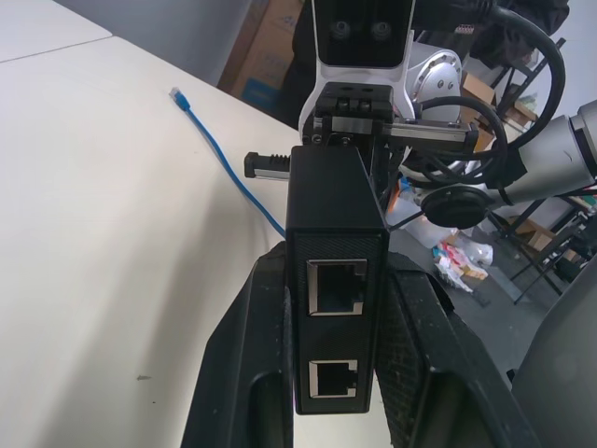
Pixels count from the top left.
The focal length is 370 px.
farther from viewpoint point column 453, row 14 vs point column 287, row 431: point column 453, row 14
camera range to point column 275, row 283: 75 mm
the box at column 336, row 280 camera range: 76 mm
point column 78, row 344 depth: 201 mm
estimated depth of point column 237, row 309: 70 mm
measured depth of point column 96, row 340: 207 mm
